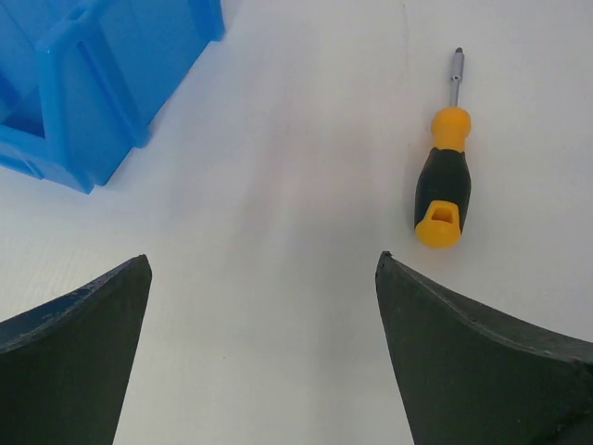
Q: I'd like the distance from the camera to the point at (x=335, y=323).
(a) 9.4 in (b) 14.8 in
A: (a) 9.4 in
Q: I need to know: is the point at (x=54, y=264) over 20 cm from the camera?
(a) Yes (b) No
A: (a) Yes
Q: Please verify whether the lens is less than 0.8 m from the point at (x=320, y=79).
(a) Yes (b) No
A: (a) Yes
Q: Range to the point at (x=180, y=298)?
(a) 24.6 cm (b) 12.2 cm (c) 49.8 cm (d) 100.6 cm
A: (a) 24.6 cm
